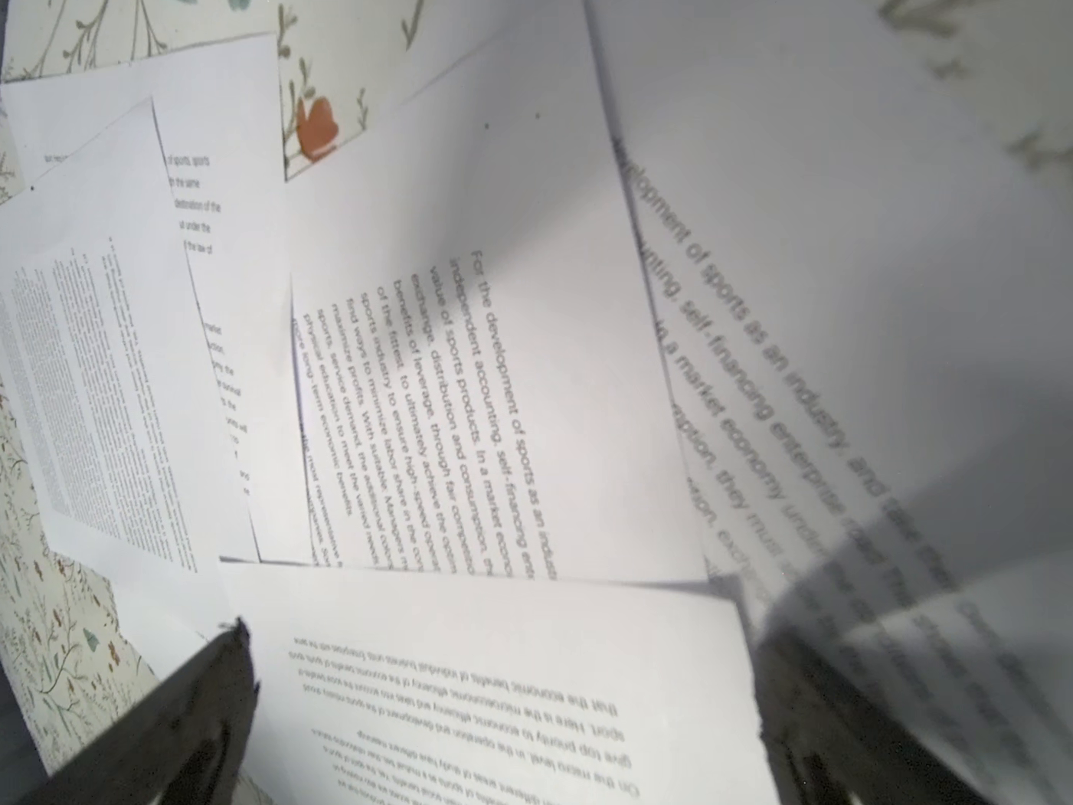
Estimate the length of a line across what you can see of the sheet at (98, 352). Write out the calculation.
Real size ≈ 19.9 cm
Edges: (54, 169), (156, 592)
Size in pixels = √((156 - 54)² + (592 - 169)²) = 435 px
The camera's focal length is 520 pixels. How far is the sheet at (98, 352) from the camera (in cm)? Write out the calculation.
Distance = focal length × real size / size in pixels = 520 × 19.9 / 435 = 23.8 cm
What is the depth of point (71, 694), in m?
0.459
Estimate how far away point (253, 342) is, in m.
0.169
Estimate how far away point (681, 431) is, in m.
0.095
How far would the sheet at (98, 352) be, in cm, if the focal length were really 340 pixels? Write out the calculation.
Distance = focal length × real size / size in pixels = 340 × 19.9 / 435 = 15.6 cm
